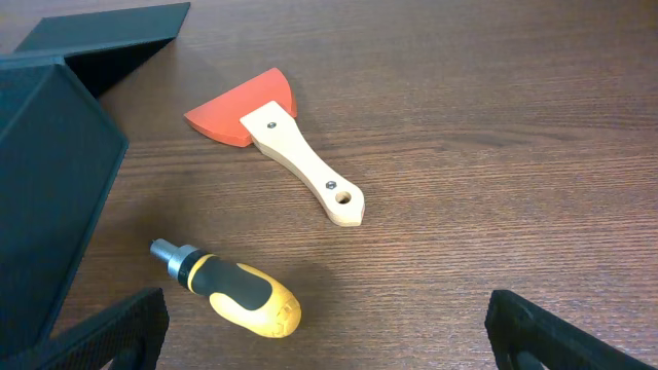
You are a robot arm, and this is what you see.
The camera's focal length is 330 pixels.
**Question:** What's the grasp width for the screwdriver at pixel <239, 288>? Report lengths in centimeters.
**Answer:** 2.5 centimeters.

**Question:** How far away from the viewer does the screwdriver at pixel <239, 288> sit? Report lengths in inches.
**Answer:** 6.9 inches.

